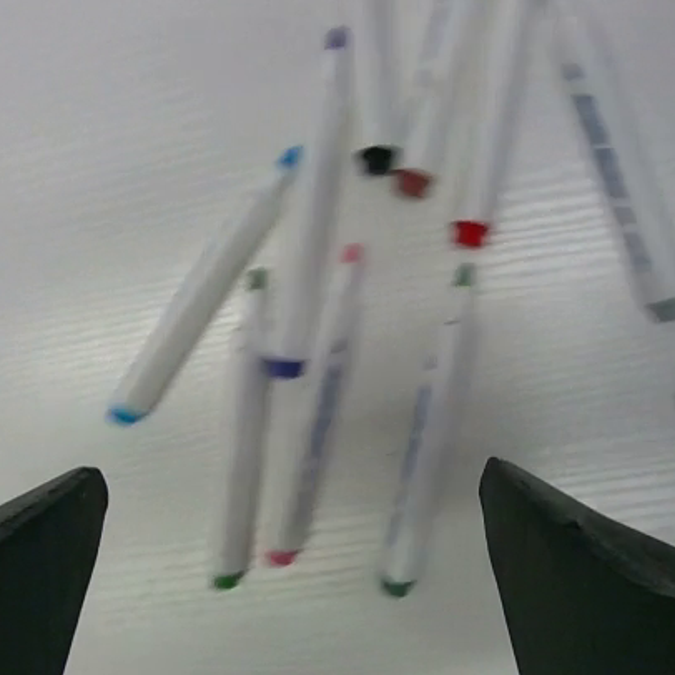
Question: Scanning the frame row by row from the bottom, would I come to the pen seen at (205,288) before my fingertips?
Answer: No.

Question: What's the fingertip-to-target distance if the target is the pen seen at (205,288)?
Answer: 97 mm.

